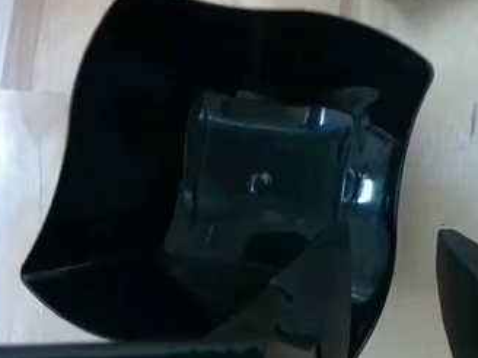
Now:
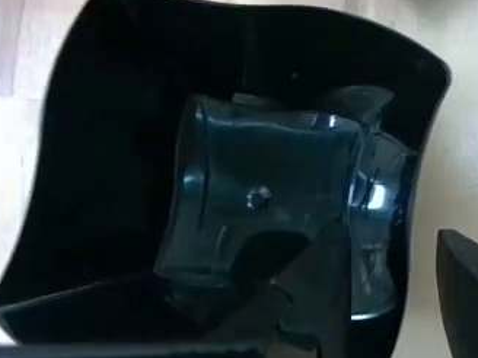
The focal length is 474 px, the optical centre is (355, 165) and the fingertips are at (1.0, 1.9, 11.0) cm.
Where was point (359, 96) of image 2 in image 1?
[349, 94]
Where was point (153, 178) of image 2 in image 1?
[164, 165]
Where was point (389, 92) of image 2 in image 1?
[376, 91]
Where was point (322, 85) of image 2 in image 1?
[317, 83]
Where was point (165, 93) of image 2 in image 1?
[176, 90]
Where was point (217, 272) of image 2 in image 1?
[220, 252]
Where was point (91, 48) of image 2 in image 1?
[114, 47]
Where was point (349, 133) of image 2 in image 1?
[340, 130]
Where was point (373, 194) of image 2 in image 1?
[362, 186]
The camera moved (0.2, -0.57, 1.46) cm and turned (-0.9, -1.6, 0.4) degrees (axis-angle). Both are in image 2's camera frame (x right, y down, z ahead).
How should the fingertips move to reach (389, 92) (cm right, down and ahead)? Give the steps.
Match in image 1: (376, 91)
Lens distortion: small
Corrected for the turn = (376, 91) rotated by (0.9, 1.6, -0.4) degrees = (389, 83)
Shift in y = 83 - 92 = -9 px, too small to triangulate
Depth by eye ≈ 11.3 cm
Right of the camera = (x - centre x) × depth / focal length = (389 - 355) × 11.3 / 474 = 0.8 cm
Down from the camera = (y - centre y) × depth / focal length = (92 - 165) × 11.3 / 474 = -1.7 cm
Offset = (right, down, depth) - fingertips = (0.8, -1.7, 11.3) - (1.0, 1.9, 11.0) = (-0.2, -3.6, 0.3) cm
Between the fingers? no
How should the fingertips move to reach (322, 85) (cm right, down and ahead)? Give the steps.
Match in image 1: (317, 83)
Lens distortion: small, but the parallax is too slight for a reliable depth
Depth by eye ≈ 11.6 cm
Right of the camera = (x - centre x) × depth / focal length = (322 - 355) × 11.6 / 474 = -0.8 cm
Down from the camera = (y - centre y) × depth / focal length = (85 - 165) × 11.6 / 474 = -2.0 cm
Offset = (right, down, depth) - fingertips = (-0.8, -2.0, 11.6) - (1.0, 1.9, 11.0) = (-1.8, -3.9, 0.6) cm
Between the fingers? no
